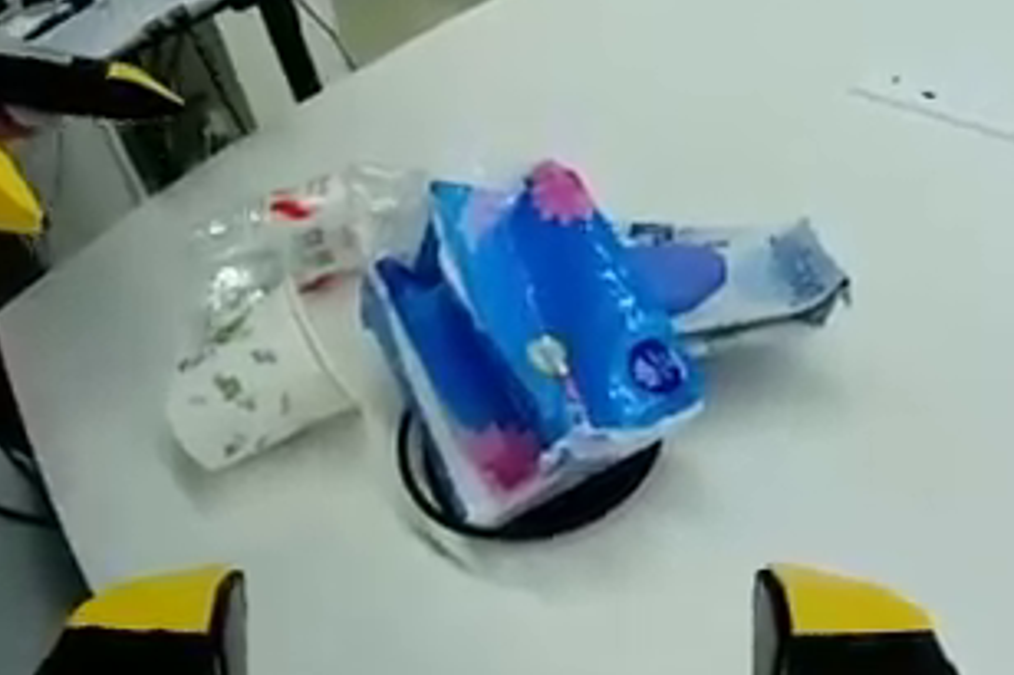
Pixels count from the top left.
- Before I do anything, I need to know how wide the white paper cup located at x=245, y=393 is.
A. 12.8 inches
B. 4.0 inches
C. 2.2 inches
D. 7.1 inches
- C
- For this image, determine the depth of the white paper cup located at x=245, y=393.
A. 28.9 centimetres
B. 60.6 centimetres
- A
